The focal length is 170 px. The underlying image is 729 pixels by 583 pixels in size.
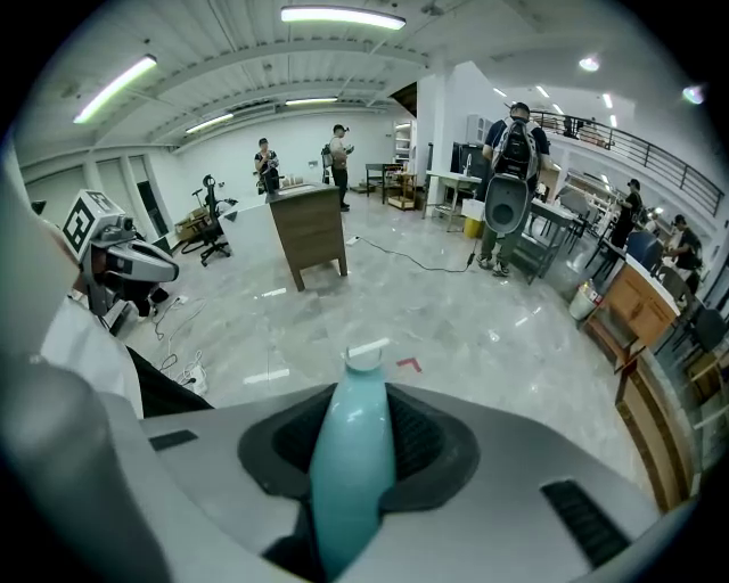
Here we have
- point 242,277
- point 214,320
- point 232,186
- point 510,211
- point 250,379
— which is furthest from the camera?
point 232,186

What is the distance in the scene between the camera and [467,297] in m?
1.27

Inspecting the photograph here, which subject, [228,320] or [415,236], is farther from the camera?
[415,236]

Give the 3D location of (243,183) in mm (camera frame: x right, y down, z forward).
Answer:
(-3346, -3293, 3697)

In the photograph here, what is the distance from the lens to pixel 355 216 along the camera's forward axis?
2792 mm

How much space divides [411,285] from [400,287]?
0.340 ft

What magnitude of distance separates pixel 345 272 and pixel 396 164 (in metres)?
2.96

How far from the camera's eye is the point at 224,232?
5.830 ft

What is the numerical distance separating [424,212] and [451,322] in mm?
2283

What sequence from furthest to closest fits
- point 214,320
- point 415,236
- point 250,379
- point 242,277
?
point 415,236, point 242,277, point 214,320, point 250,379

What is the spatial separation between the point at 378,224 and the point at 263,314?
79.70 inches

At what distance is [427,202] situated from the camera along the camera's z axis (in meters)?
2.59

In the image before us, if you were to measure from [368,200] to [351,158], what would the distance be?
5.924ft

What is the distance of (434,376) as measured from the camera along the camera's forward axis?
2.813 ft

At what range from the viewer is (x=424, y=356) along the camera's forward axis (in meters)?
0.94

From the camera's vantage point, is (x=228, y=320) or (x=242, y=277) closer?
(x=228, y=320)

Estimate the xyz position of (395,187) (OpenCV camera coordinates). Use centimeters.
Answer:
(69.4, -240.5, 320.8)

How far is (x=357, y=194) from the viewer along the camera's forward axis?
4359 mm

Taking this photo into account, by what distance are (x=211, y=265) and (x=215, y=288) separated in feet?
2.53

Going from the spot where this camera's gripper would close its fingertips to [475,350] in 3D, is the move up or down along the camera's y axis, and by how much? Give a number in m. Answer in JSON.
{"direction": "down", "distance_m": 0.250}

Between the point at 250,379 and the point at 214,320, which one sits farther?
the point at 214,320

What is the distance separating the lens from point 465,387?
2.589 ft

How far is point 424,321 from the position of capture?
1.13m

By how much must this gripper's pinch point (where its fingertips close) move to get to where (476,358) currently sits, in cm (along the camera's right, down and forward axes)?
(69.1, 28.8, 79.4)

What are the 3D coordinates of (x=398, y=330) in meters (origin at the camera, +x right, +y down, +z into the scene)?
(0.227, 0.190, 1.087)

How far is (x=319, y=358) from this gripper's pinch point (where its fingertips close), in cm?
95.1

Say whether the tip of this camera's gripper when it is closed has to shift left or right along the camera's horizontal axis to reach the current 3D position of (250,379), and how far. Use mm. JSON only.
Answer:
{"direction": "left", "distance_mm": 668}
